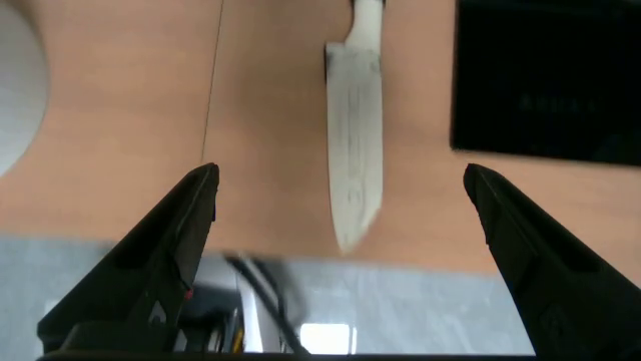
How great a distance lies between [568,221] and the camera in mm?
263

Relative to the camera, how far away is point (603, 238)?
26.4 centimetres

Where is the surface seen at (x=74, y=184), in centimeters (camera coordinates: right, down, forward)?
(-18.3, 0.4, 24.3)

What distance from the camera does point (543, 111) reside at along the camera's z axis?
27.3cm

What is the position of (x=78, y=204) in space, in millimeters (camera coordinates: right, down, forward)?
(-178, 19, 241)

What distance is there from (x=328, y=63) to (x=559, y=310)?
23.0 cm

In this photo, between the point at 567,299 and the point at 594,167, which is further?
the point at 594,167

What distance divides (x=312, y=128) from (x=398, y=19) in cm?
12.1

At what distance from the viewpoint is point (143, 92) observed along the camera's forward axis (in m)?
0.257

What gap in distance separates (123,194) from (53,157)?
0.060m

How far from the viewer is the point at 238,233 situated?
244 mm

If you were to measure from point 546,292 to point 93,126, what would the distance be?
0.294 metres

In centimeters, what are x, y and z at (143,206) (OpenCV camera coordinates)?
(-13.1, 2.0, 24.4)

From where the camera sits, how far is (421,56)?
0.897 feet

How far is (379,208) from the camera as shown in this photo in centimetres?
25.0

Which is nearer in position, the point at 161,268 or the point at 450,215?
the point at 161,268

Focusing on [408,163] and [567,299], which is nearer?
[567,299]

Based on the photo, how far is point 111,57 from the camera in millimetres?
260

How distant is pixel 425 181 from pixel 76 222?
264mm

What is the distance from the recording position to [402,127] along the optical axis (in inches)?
10.37

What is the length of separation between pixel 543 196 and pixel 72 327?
305mm
